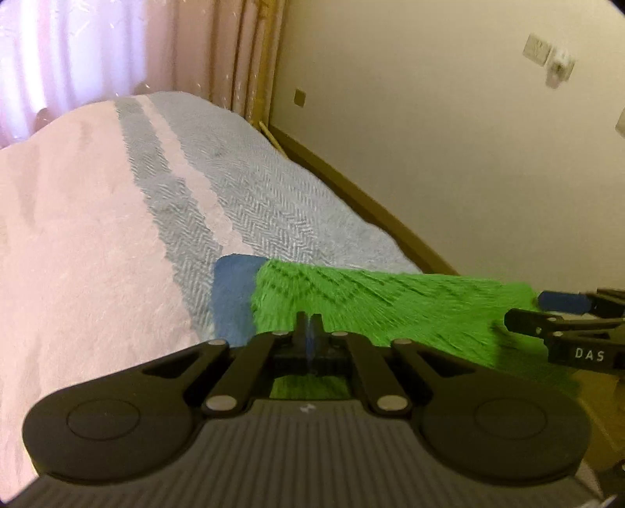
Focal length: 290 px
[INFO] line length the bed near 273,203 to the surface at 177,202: 5.5 in
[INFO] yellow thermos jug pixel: No yellow thermos jug in view
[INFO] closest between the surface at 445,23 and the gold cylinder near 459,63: Gold cylinder not visible
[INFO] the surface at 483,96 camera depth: 31.5 in
